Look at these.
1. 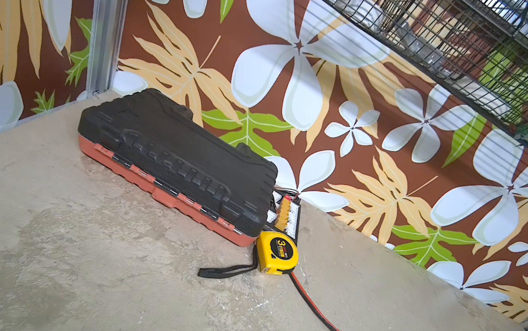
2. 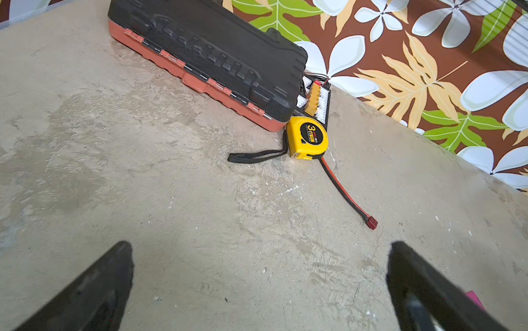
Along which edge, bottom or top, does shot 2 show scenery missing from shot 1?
bottom
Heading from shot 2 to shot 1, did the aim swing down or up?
up
